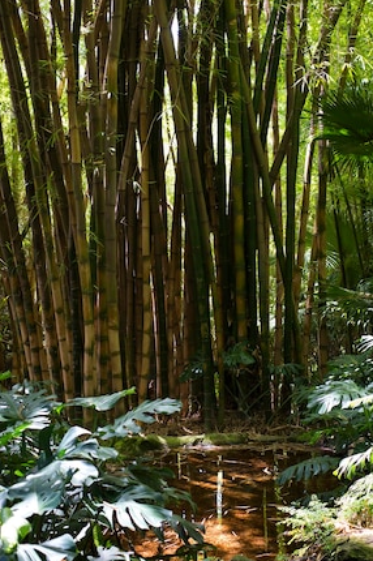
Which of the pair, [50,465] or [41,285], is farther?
[41,285]

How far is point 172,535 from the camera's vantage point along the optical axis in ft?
7.20

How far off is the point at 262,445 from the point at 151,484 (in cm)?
167

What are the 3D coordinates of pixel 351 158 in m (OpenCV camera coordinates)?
(0.89, -0.65, 4.22)

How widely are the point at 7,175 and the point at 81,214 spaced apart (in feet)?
2.59

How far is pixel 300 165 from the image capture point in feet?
20.0

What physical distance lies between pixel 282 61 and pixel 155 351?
2012 millimetres

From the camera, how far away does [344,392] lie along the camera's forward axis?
2436mm

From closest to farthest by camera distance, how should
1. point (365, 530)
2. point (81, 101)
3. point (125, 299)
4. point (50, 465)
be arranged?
point (50, 465) < point (365, 530) < point (81, 101) < point (125, 299)

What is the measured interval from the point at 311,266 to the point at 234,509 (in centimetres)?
213

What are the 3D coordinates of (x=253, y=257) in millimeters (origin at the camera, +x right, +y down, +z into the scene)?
(322, -109, 3770)

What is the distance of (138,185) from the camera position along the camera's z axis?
3.42 m

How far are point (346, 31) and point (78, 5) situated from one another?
192 cm

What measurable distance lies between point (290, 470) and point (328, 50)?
2.37 meters

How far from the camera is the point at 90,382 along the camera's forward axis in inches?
117

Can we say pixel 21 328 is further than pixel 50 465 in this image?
Yes

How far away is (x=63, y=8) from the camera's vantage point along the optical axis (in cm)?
331

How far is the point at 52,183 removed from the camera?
325 cm

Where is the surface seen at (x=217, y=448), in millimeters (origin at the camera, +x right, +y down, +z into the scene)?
(127, 694, 3235)

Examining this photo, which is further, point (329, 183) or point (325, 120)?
point (329, 183)

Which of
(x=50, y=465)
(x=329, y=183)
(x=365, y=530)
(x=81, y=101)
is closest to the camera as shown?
(x=50, y=465)

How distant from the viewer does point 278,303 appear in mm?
4157

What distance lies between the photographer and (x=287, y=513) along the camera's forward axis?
2.29 metres
